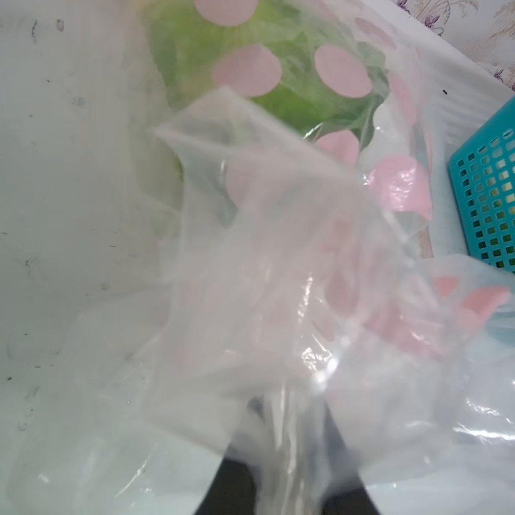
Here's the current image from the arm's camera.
[request] lateral delta fingertips to the basket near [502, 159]
Roughly is fine.
[reply] 0.21 meters right
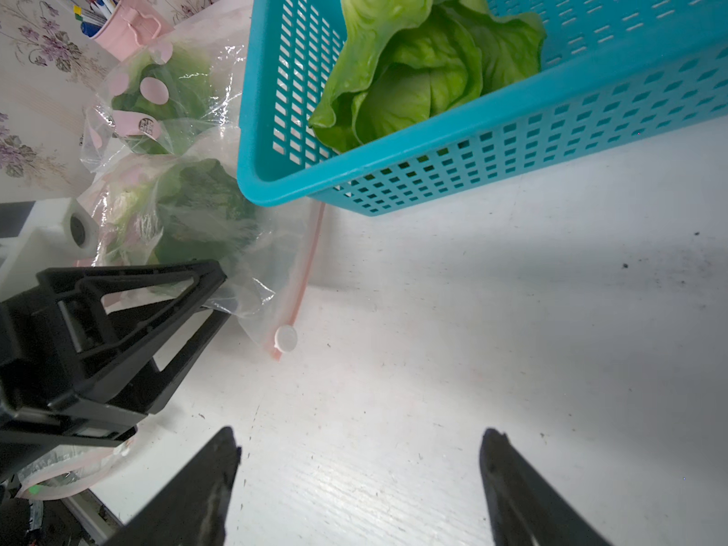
[request] lateral delta fingertips to the blue basket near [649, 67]
Roughly is fine.
[reply] 0.11 meters right
